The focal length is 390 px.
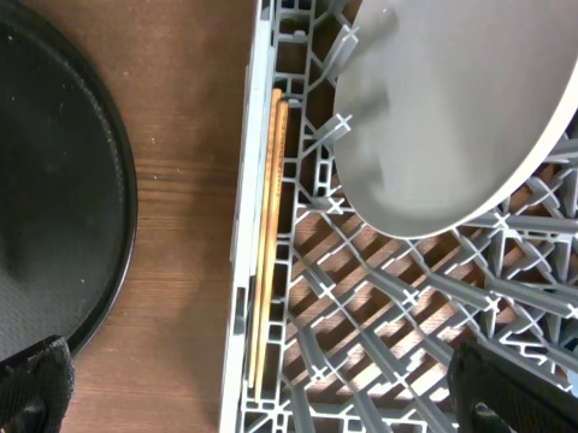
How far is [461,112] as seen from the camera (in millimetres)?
213

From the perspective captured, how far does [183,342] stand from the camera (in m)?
0.34

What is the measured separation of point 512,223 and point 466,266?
53 mm

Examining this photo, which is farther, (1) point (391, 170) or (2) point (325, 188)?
(2) point (325, 188)

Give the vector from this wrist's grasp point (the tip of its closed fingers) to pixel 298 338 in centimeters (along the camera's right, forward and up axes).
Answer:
(1.5, 22.1, -6.3)

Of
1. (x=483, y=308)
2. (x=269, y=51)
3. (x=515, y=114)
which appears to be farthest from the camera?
(x=483, y=308)

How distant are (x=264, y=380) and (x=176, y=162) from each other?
0.670 ft

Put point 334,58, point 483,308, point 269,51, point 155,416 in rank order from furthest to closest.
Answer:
point 155,416 → point 334,58 → point 483,308 → point 269,51

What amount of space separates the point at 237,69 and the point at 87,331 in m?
0.26

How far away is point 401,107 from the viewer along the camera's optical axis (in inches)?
10.71

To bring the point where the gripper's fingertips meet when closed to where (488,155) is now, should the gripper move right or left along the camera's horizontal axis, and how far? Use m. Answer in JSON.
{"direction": "right", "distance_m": 0.098}

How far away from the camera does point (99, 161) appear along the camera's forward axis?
31.9 centimetres

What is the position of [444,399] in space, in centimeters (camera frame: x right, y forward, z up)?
(13.6, 35.4, -16.1)

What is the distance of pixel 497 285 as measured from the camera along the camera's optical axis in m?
0.34

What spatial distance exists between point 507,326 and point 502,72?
24.2 centimetres

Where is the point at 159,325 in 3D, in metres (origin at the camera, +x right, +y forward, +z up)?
(-0.113, 0.333, -0.095)

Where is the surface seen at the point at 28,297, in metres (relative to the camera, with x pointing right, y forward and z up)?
(-0.226, 0.319, -0.071)

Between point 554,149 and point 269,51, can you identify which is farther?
point 554,149

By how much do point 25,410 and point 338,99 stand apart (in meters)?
0.30

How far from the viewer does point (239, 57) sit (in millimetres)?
330

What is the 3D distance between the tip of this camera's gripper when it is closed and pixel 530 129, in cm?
14.3

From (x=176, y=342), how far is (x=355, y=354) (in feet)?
0.52

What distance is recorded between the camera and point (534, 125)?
16.2cm

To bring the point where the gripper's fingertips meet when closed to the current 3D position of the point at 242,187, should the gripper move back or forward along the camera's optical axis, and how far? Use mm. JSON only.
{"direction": "forward", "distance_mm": 139}

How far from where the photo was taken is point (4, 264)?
1.037 ft

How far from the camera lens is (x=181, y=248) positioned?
33.2cm

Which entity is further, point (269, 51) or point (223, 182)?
point (223, 182)
